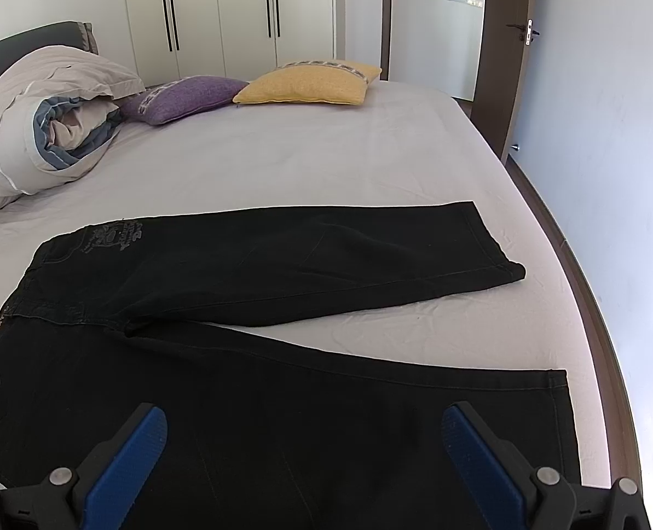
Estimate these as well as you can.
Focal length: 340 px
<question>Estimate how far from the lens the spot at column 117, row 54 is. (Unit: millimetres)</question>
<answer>Depth: 1652mm.</answer>
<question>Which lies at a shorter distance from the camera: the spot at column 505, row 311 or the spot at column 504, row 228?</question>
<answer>The spot at column 505, row 311 is nearer.</answer>
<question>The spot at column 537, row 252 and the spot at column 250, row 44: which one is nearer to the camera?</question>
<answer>I'd say the spot at column 537, row 252.</answer>
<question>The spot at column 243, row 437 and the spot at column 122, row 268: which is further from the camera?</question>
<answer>That would be the spot at column 122, row 268.</answer>
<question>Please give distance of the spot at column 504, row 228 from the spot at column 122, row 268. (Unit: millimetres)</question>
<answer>I'd say 576mm.</answer>
